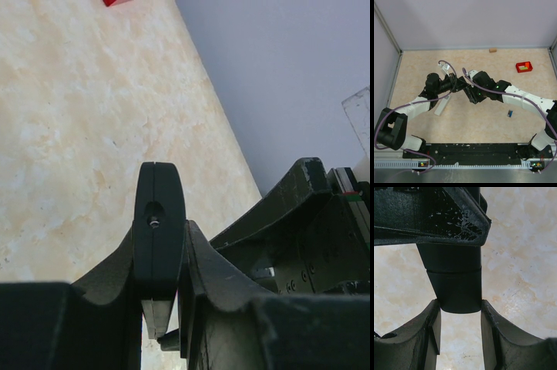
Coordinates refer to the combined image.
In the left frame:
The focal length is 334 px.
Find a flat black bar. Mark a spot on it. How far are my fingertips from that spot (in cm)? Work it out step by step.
Where the fingertips would meet: pixel (166, 228), depth ≈ 14.9 cm
Flat black bar: pixel (158, 200), depth ≈ 8.8 cm
Ahead = object depth − fingertip depth = 8.8 − 14.9 = -6.1 cm
Right of the fingertips ≈ -0.2 cm
Down from the fingertips ≈ -1.5 cm
Distance = √(ahead² + right² + down²) = √((-6.1)² + (-0.2)² + (-1.5)²) = 6.3 cm
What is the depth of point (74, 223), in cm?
33.3
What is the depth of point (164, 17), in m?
0.613
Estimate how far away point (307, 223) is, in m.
0.170
